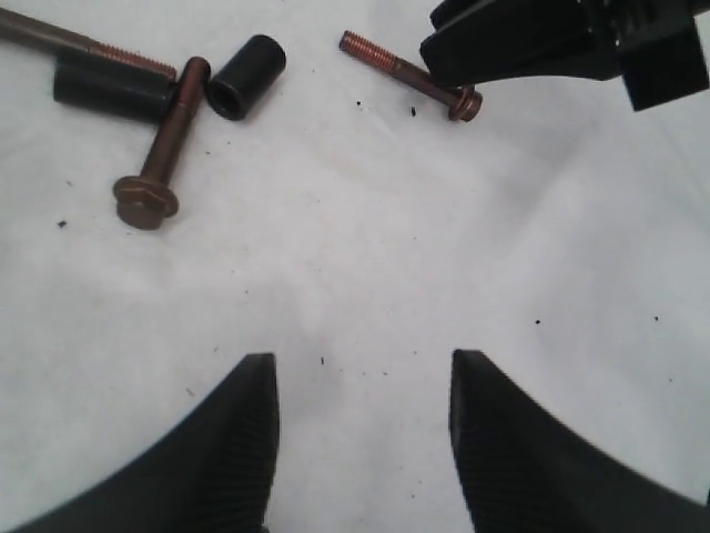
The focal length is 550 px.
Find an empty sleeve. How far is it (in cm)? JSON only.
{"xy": [245, 76], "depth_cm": 20.7}
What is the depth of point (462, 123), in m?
0.276
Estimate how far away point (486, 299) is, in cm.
24.2
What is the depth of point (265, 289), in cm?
19.5
